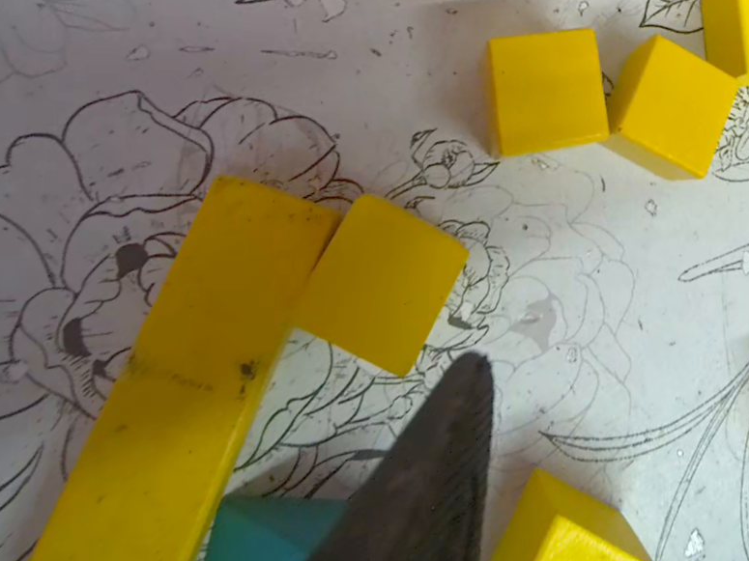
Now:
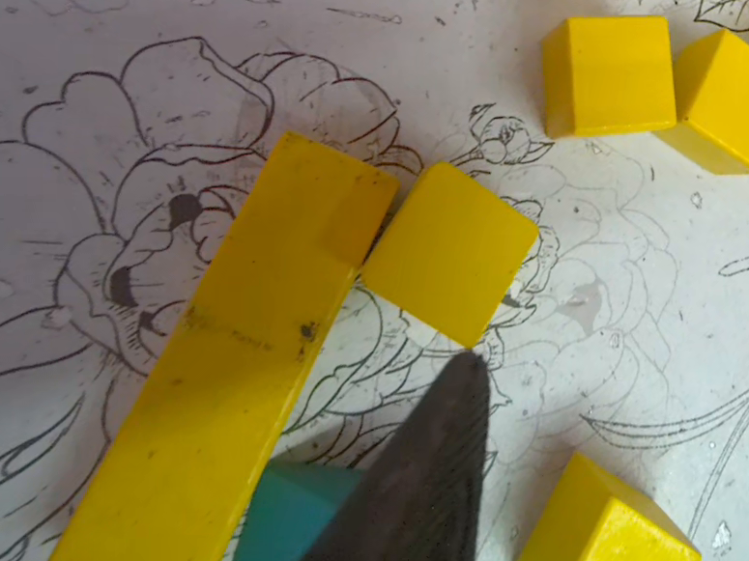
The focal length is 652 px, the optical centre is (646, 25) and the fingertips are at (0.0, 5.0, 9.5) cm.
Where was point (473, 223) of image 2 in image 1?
[400, 253]
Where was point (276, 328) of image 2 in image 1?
[218, 369]
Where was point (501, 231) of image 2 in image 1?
[429, 259]
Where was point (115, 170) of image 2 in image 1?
[62, 226]
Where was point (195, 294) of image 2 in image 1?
[138, 342]
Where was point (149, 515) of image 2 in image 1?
[101, 557]
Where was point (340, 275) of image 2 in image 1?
[280, 312]
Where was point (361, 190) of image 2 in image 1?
[295, 228]
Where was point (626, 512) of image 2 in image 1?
[573, 529]
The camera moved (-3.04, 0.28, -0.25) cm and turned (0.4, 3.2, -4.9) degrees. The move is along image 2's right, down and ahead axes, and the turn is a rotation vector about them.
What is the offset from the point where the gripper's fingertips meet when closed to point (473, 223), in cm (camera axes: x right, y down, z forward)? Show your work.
In image 1: (400, 253)
Lens distortion: small
Corrected for the turn = (400, 253) rotated by (-0.4, -3.2, 4.9) degrees = (337, 240)
Shift in x = 337 - 473 = -136 px
Pixels from centre = 337 - 646 = -309 px
Depth = (focal length * move right - pixels from centre * move ahead) / shift = (652 * (-3.04) - (-309) * (-0.25)) / (-136) = (-1982.08 - 77.25) / (-136) = -2059.33 / (-136) = 15.1 cm
Right of the camera ≈ -4.0 cm
Down from the camera ≈ 4.3 cm
Offset = (right, down, depth) - fingertips = (-4.0, 4.3, 15.1) - (0.0, 5.0, 9.5) = (-4.0, -0.7, 5.6) cm
Would the fingertips close on that exact spot? no
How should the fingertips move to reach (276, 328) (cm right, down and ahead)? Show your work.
In image 1: (218, 369)
Lens distortion: small
Corrected for the turn = (218, 369) rotated by (-0.4, -3.2, 4.9) degrees = (132, 348)
Shift in x = 132 - 276 = -144 px
Pixels from centre = 132 - 646 = -514 px
Depth = (focal length * move right - pixels from centre * move ahead) / shift = (652 * (-3.04) - (-514) * (-0.25)) / (-144) = (-1982.08 - 128.5) / (-144) = -2110.58 / (-144) = 14.7 cm
Right of the camera ≈ -8.3 cm
Down from the camera ≈ 6.4 cm
Offset = (right, down, depth) - fingertips = (-8.3, 6.4, 14.7) - (0.0, 5.0, 9.5) = (-8.3, 1.4, 5.2) cm
Would the fingertips close on that exact spot? no
